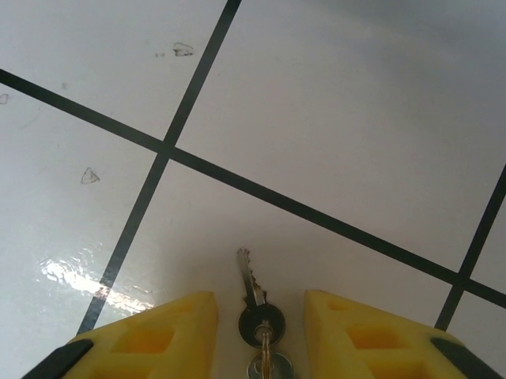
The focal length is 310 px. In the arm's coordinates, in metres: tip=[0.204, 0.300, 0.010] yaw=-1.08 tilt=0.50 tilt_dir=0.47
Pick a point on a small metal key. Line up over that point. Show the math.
Small metal key: at (253, 288)
Going straight down, the gripper lands at: (259, 306)
Offset right in the picture ≈ -0.002 m
Offset up in the picture ≈ 0.005 m
Picture right, in the arm's axes = (cos(yaw), sin(yaw)) = (cos(-1.08), sin(-1.08)) = (0.471, -0.882)
Picture up, in the arm's axes = (-sin(yaw), cos(yaw)) = (0.882, 0.471)
Move = offset right * picture right + offset up * picture up = -0.002 * (0.471, -0.882) + 0.005 * (0.882, 0.471) = (0.003, 0.004) m
Target = tip + move = (0.204, 0.300) + (0.003, 0.004) = (0.207, 0.304) m
Distance to move = sqrt(0.003^2 + 0.004^2) = 0.005 m
Lined up to begin with (within 0.02 m)? 0.005 < 0.02, so yes
